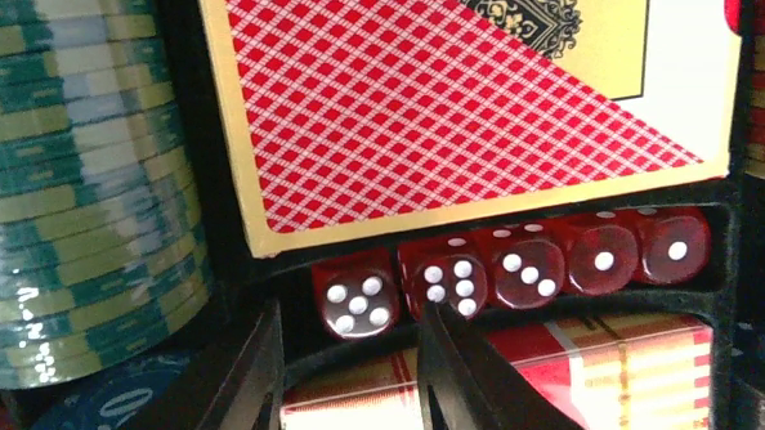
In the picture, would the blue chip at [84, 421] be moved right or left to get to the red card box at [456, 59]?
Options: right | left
right
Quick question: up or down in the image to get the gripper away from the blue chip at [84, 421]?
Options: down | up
up
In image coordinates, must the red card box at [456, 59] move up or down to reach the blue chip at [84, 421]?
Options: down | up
down
